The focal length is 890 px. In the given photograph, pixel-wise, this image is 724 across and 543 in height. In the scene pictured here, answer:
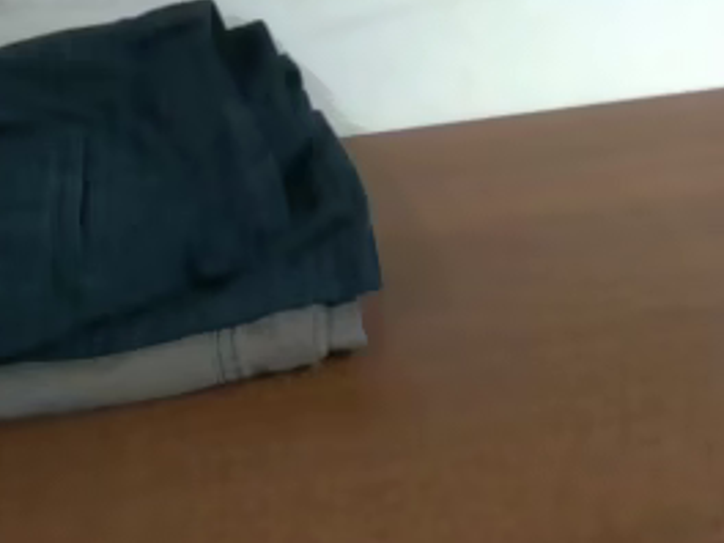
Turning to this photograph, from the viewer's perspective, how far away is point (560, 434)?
1.187ft

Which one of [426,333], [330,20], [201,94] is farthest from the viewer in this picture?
[330,20]

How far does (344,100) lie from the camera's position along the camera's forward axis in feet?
2.032

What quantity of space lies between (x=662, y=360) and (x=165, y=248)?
0.750ft

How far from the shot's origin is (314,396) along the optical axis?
0.395 meters

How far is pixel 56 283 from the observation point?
1.305 ft

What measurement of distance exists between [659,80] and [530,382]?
0.340 meters

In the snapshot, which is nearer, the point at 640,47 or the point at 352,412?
the point at 352,412

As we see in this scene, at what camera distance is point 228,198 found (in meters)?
0.429

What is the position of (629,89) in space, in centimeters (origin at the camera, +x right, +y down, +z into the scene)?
(19.3, -13.2, 63.9)

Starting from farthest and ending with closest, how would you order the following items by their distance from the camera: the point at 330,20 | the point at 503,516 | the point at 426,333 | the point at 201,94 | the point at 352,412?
the point at 330,20, the point at 201,94, the point at 426,333, the point at 352,412, the point at 503,516

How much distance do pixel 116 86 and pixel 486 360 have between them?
0.264 metres

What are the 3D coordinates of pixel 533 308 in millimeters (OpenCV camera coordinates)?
(83, 18, 435)

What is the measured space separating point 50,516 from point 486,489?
16.8 cm

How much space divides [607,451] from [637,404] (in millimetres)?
32

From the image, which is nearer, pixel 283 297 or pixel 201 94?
pixel 283 297

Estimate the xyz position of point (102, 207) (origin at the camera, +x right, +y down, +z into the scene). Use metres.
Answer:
(-0.125, -0.031, 0.428)

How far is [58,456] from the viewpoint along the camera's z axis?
37.6 cm

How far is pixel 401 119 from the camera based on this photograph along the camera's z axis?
63.1cm

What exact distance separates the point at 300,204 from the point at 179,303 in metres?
0.079

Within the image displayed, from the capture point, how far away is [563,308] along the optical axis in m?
0.433

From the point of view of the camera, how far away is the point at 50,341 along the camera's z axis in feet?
1.273
